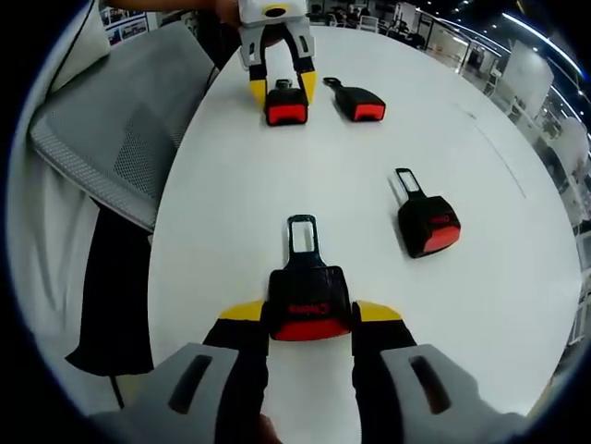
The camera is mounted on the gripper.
(1) Report the depth value at the spot at pixel (281, 91). (Unit: cm) Digits only.
Solution: 21.9
(2) Give me the depth of the spot at pixel (288, 187). (Unit: cm) Digits only.
Solution: 18.3
(3) Which is closer to where the photo was taken from, the spot at pixel (271, 359) or the spot at pixel (234, 266)?
Solution: spot at pixel (271, 359)
(4) Is distance camera to the spot at pixel (229, 298) smaller than 20 centimeters? Answer yes or no.
Solution: yes
(5) Estimate the camera's range to the spot at pixel (396, 152). (Unit: cm) Digits only.
Solution: 21.8
